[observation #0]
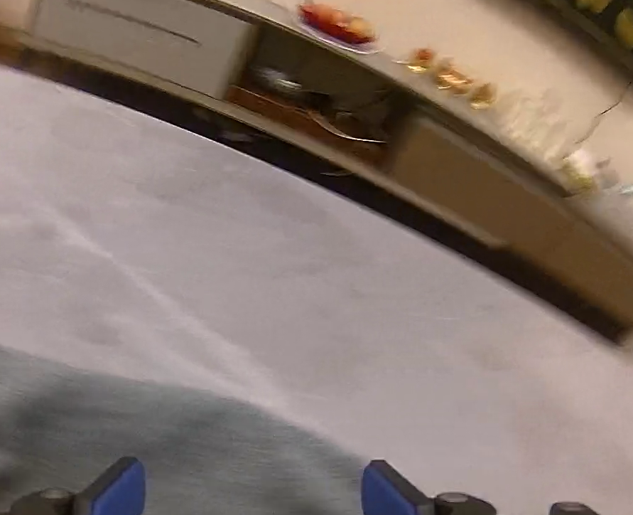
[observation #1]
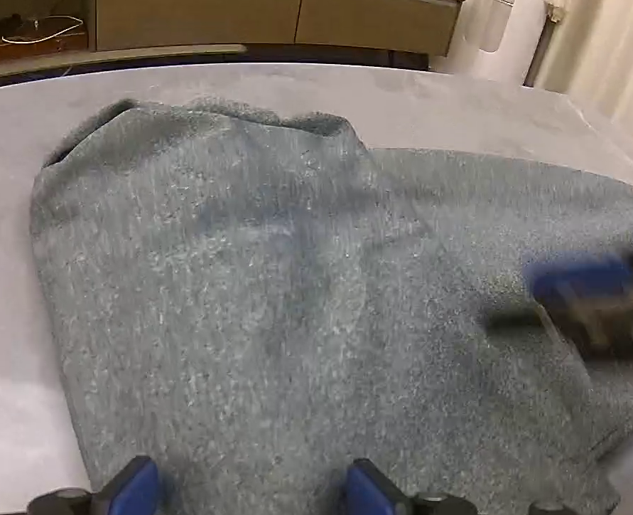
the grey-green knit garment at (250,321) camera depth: 17 centimeters
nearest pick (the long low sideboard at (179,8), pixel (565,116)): Pixel (565,116)
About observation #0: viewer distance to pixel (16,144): 35 centimeters
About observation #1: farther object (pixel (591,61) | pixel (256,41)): Pixel (591,61)
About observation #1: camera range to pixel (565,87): 181 centimeters
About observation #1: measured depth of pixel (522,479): 17 centimeters
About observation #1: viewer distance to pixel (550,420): 19 centimeters
